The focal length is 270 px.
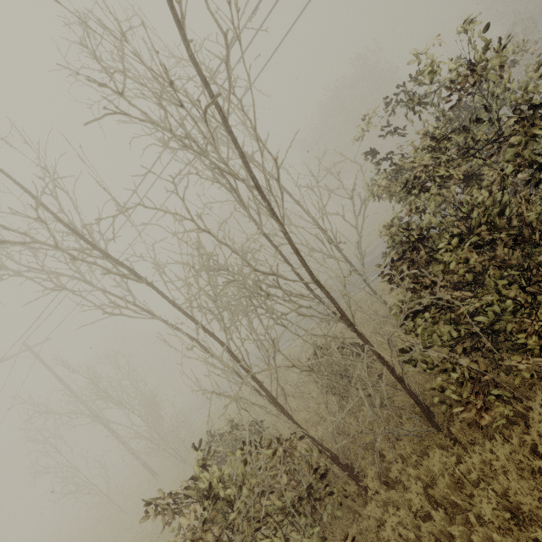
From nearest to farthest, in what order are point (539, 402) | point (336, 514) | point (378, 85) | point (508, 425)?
1. point (539, 402)
2. point (508, 425)
3. point (336, 514)
4. point (378, 85)

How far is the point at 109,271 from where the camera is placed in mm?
5168

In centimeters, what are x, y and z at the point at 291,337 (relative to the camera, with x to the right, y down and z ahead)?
(149, 478, 1950)

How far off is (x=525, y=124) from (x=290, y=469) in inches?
264

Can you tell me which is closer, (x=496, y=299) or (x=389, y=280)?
(x=496, y=299)

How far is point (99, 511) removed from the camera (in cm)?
2236

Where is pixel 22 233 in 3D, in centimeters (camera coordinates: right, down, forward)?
(-399, -60, 435)

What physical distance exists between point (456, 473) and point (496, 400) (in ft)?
4.98

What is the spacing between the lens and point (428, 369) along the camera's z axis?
16.7 feet

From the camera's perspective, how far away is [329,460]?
5887mm

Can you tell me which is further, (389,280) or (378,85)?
(378,85)

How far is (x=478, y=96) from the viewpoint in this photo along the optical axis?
12.9ft

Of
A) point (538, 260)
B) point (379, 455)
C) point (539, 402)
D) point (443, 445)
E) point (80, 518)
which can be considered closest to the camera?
point (538, 260)

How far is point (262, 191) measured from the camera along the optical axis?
12.8ft

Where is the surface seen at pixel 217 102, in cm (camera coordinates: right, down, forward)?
(-68, -211, 340)

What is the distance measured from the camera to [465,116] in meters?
7.02

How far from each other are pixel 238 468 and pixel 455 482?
3964mm

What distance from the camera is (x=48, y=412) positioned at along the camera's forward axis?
15.3 metres

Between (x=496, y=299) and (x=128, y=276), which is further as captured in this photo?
(x=128, y=276)

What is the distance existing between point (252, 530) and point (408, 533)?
8.69 feet
